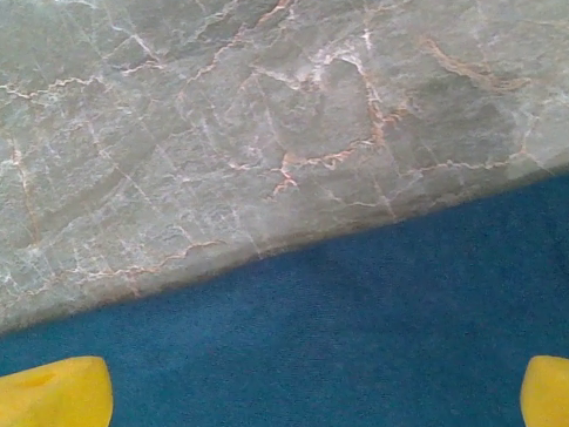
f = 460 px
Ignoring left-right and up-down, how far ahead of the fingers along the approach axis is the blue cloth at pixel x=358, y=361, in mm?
roughly 41 mm
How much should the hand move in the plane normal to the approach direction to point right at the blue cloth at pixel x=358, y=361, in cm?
right 1.4 cm / down 3.6 cm
